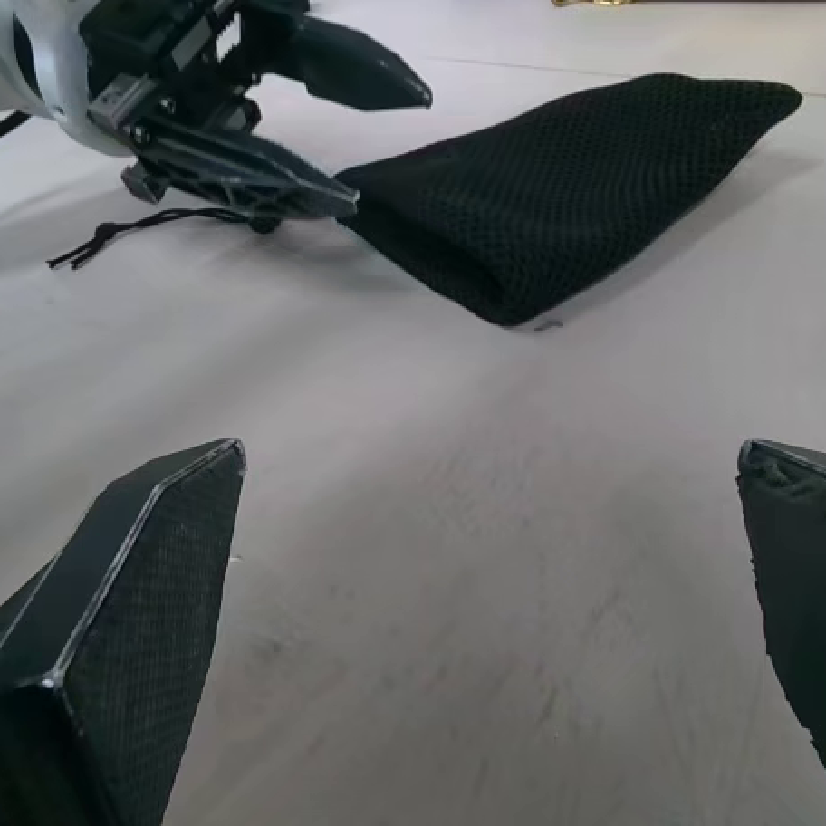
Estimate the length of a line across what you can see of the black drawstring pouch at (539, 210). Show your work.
True size ≈ 13.8 cm
Edges: (392, 260), (763, 135)
Size in pixels = √((763 − 392)² + (260 − 135)²) = 391 px
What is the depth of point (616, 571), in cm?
13.3
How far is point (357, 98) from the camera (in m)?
0.247
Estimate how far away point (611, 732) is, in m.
0.111
